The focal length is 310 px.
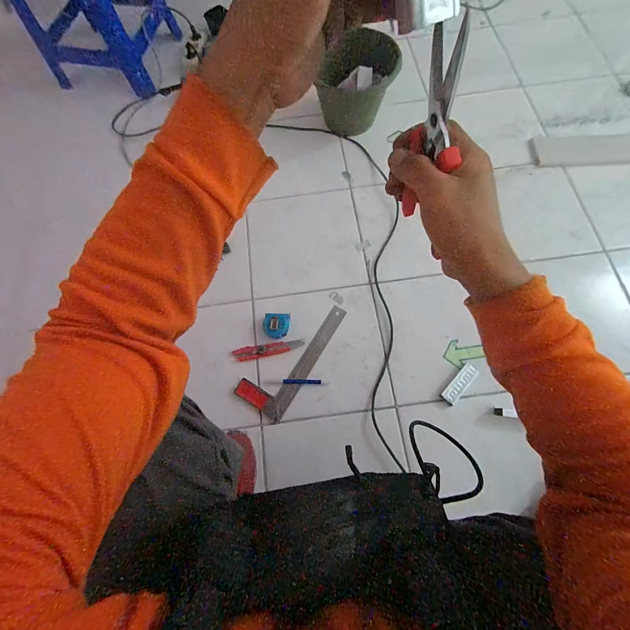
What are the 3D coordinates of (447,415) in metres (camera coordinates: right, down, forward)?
(0.285, 0.215, 0.662)

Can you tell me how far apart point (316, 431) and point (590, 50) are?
4.821ft

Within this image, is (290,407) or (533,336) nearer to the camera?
(533,336)

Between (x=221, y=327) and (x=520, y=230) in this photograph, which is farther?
(x=520, y=230)

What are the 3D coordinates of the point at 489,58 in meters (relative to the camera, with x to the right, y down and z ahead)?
(0.594, -0.872, 1.045)

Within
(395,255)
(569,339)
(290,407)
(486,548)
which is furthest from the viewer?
(395,255)

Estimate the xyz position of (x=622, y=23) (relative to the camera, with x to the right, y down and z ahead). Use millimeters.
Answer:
(987, -937, 989)

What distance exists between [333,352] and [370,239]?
1.053 ft

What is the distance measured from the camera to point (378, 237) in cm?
81.4

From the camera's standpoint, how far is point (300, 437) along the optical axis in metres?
0.66

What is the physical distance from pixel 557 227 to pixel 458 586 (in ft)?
3.09

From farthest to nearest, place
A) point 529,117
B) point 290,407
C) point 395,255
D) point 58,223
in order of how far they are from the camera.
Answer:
point 529,117
point 395,255
point 290,407
point 58,223

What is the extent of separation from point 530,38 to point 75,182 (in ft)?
4.77

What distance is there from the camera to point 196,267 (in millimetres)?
260

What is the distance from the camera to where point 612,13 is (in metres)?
0.99

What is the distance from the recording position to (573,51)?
1.01m

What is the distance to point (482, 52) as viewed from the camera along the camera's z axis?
1.06 meters

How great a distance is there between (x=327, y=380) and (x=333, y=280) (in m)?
0.25

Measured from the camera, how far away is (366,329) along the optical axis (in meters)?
0.73

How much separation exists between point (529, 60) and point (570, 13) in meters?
0.22

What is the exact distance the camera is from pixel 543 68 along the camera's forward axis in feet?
3.33

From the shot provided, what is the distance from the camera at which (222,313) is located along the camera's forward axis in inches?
29.11

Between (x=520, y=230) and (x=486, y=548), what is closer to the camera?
(x=486, y=548)
